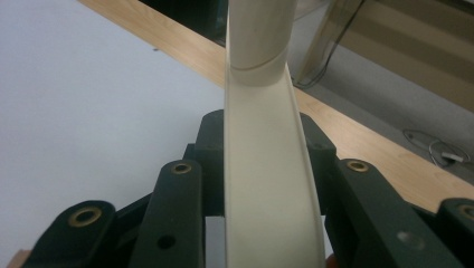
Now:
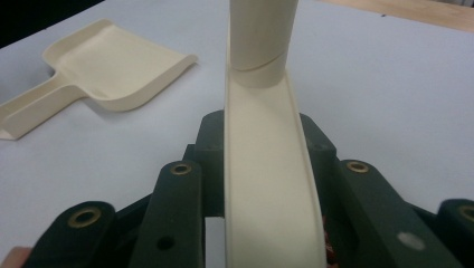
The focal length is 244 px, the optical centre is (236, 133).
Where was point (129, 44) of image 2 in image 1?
out of view
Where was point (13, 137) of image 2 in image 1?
out of view
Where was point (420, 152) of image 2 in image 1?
[66, 191]
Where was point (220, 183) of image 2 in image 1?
on the gripper
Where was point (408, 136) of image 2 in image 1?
[69, 173]
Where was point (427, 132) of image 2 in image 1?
[92, 170]
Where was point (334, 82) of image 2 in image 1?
[47, 105]
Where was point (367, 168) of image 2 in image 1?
on the gripper
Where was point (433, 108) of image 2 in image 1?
[119, 146]
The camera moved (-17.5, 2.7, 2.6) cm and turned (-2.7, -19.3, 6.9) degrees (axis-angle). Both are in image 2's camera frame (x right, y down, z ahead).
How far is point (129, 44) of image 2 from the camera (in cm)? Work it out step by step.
In image 1: out of view, so can't triangulate
Estimated depth ≈ 30.4 cm
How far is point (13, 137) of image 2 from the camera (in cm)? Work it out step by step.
In image 1: out of view, so can't triangulate
Estimated depth ≈ 21.9 cm
